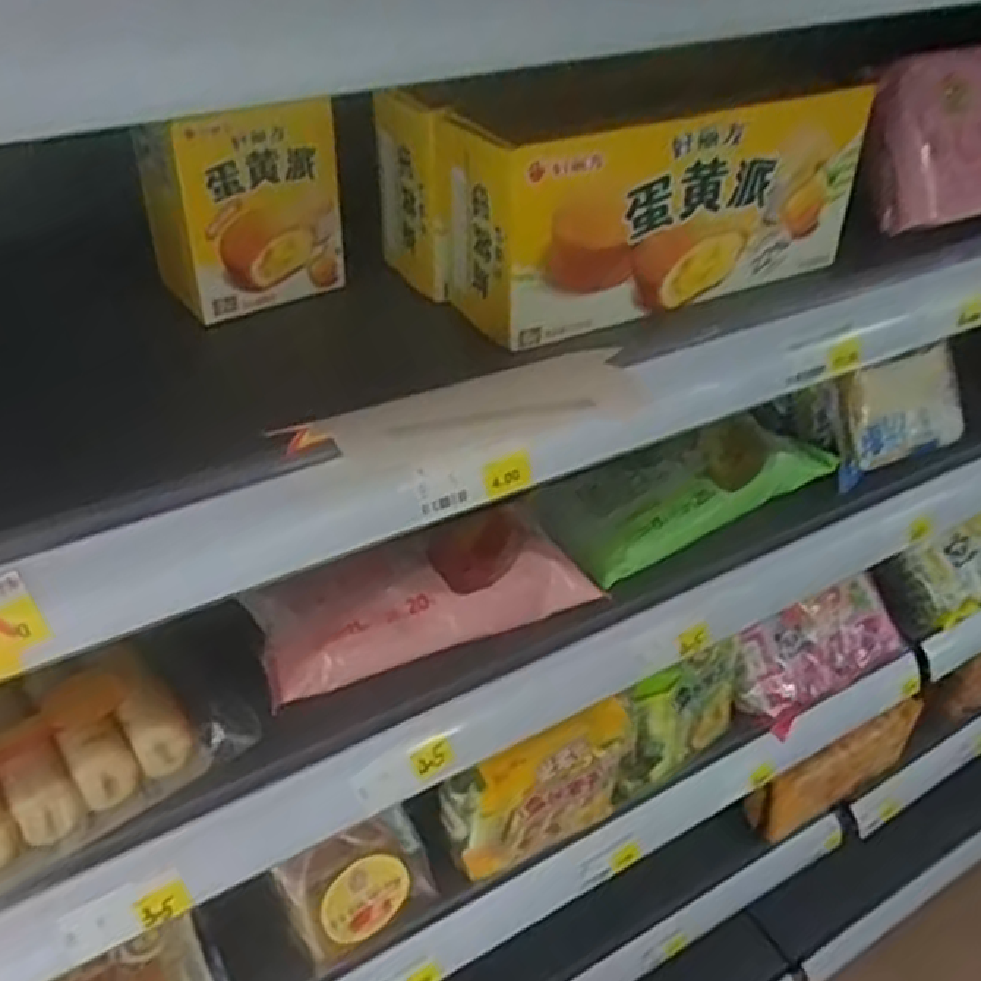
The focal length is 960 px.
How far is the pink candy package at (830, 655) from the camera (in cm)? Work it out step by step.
Edges: (735, 704), (890, 619)
Real size ~ 15.4 cm
Size in the image = sqrt((890 - 735)**2 + (704 - 619)**2) = 177 px
Distance from the camera = focal length * real size / size in the image = 960 * 15.4 / 177 = 83.5 cm
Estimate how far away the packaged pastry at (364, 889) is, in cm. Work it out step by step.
Edges: (290, 926), (426, 854)
Real size ~ 11.0 cm
Size in the image = sqrt((426 - 290)**2 + (926 - 854)**2) = 154 px
Distance from the camera = focal length * real size / size in the image = 960 * 11.0 / 154 = 68.6 cm
